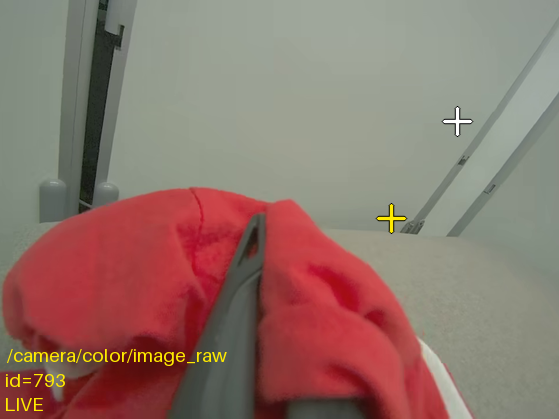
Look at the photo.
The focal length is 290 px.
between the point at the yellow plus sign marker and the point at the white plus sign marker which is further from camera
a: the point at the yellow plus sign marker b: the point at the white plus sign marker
a
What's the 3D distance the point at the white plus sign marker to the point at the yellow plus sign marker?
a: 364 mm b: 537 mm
a
